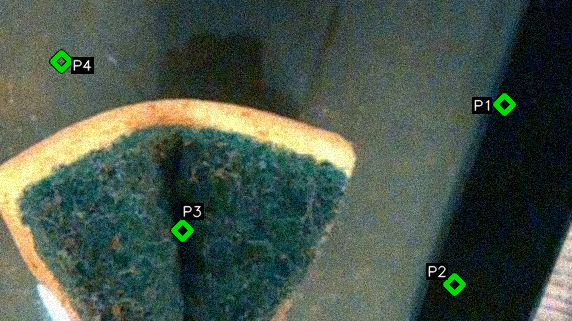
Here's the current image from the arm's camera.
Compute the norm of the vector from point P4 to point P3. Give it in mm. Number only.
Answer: 97
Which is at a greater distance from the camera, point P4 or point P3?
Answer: point P4
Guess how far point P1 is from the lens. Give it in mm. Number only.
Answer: 171
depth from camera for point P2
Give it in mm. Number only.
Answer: 171
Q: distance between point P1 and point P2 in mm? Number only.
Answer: 51
